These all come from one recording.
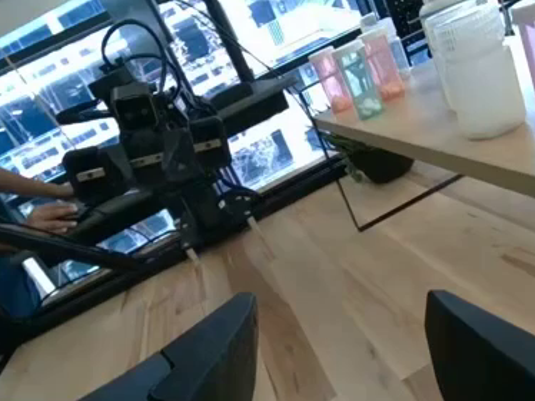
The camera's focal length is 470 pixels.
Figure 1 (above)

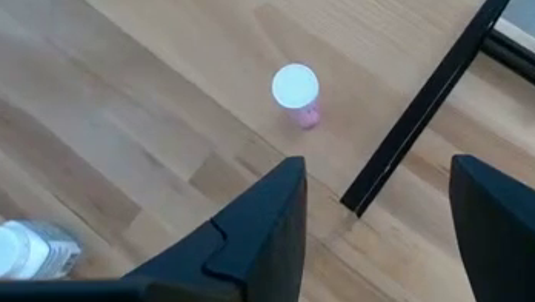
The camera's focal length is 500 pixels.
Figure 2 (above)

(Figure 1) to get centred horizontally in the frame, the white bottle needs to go left.
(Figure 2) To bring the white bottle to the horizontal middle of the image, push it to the right.
